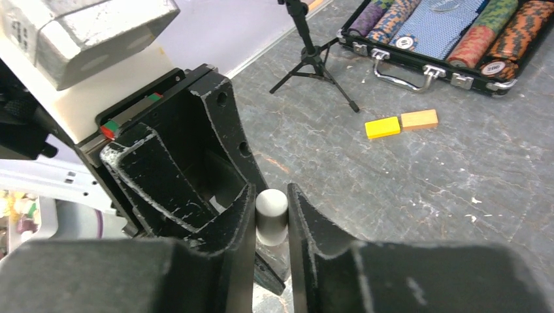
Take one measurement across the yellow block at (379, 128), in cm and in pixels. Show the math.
Physical size ~ 5.1 cm
Opposite edges: (366, 131), (398, 124)
Size in pixels = sqrt((398 - 366)**2 + (131 - 124)**2) = 33 px
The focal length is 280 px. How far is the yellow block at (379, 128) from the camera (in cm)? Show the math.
Distance from the camera = focal length * physical size / size in pixels = 280 * 5.1 / 33 = 43.3 cm
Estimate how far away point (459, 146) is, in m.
0.41
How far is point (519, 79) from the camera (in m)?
0.42
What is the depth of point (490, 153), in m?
0.39
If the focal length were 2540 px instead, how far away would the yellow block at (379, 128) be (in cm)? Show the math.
Distance from the camera = focal length * physical size / size in pixels = 2540 * 5.1 / 33 = 392.5 cm
